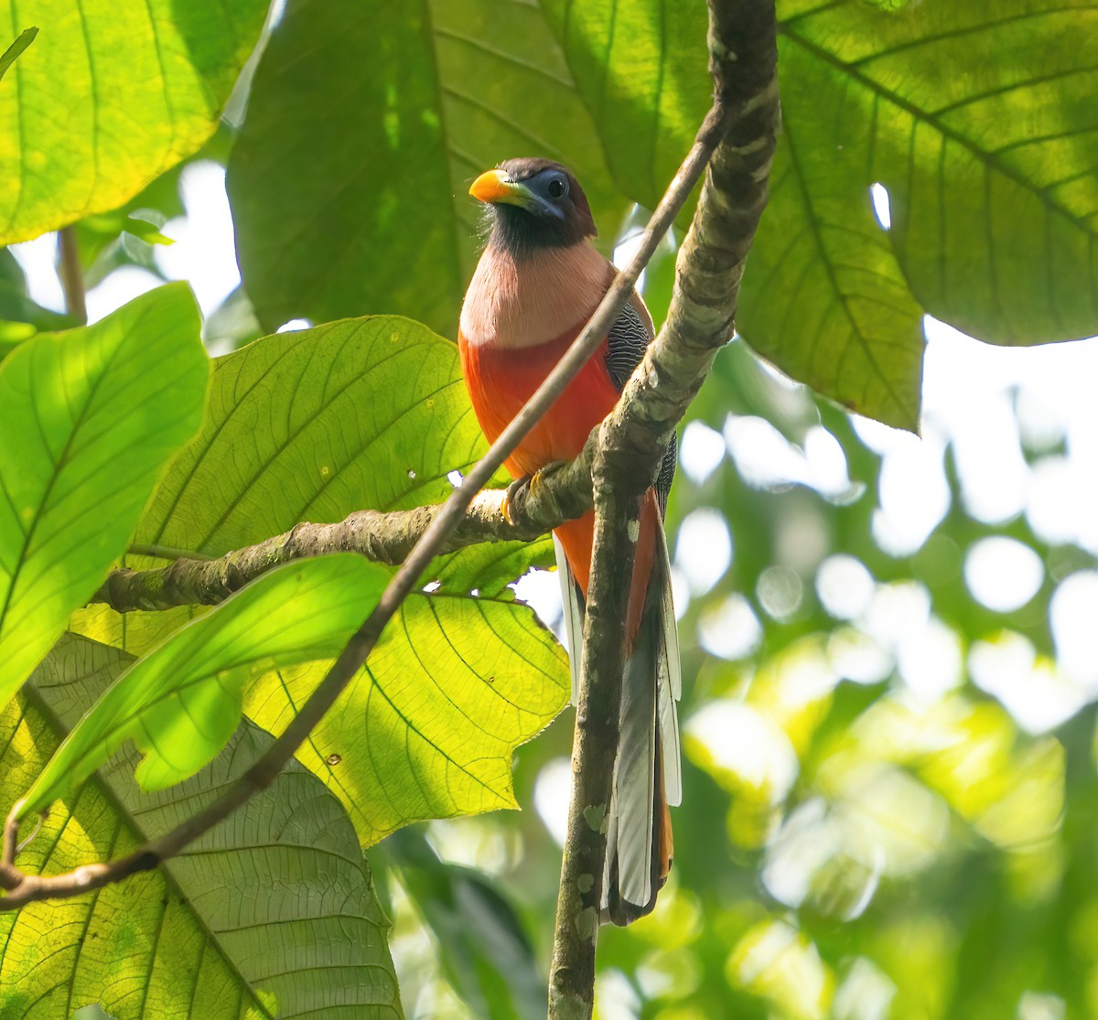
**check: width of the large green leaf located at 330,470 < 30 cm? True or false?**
true

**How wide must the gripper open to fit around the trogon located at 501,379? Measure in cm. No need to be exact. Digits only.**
7

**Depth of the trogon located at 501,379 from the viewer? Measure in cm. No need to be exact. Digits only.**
83

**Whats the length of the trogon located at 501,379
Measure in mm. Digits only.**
342

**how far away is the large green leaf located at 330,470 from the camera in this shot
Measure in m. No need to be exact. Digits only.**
0.74

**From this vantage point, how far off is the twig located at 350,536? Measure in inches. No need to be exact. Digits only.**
27

